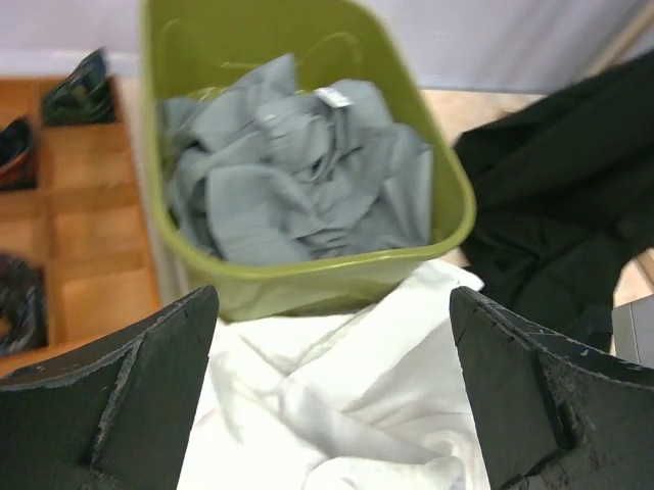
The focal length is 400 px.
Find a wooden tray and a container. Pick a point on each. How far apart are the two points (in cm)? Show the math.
Wooden tray: at (78, 227), depth ≈ 43.3 cm
Container: at (200, 43), depth ≈ 49.7 cm
Gap in the image plane ≈ 26.0 cm
Depth gap = 49.7 − 43.3 = 6.4 cm
Straight-line distance = √(gap in the image plane² + depth gap²) = √(26.0² + 6.4²) = 26.8 cm
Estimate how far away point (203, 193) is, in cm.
37.8
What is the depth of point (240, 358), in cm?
36.7
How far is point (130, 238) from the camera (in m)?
0.442
